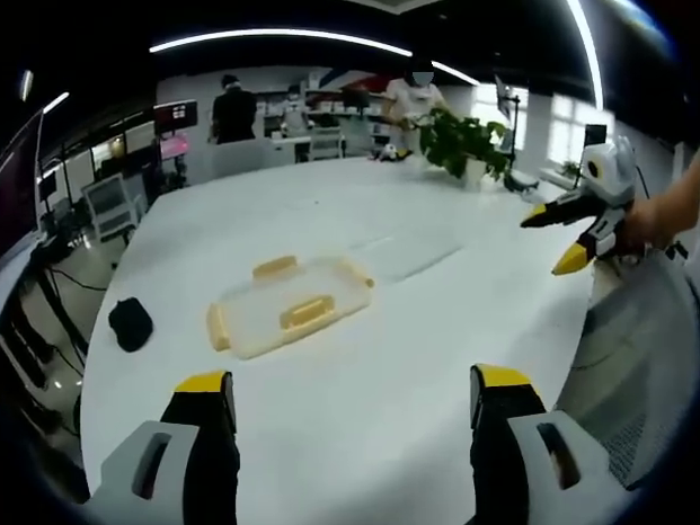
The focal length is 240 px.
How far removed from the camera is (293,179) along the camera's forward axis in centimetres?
79.1

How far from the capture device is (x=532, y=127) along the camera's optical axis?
10.388 feet

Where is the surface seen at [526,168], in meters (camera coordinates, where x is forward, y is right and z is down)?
(3.602, 3.596, -1.911)

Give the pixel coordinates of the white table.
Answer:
[357,362]

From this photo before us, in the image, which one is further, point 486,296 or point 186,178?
point 186,178

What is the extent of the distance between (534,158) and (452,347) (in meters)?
5.235

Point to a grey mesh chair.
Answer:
(639, 362)

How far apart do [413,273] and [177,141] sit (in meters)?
3.093

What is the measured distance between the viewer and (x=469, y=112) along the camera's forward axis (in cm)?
429.7

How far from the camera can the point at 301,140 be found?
8.656 feet

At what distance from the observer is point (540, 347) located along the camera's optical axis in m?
0.203

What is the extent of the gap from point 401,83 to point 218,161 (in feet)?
6.767

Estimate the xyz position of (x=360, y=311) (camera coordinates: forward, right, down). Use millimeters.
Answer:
(268, 11, 56)

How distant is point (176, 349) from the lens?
0.202 m

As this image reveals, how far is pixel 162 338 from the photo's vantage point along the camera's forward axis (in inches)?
8.31

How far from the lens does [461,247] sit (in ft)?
1.297

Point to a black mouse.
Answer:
(130, 325)

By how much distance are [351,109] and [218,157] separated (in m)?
3.040

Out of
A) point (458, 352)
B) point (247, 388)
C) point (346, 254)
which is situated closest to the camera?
point (247, 388)

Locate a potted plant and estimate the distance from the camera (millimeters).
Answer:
[464, 142], 662 millimeters

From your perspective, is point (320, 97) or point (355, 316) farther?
point (320, 97)
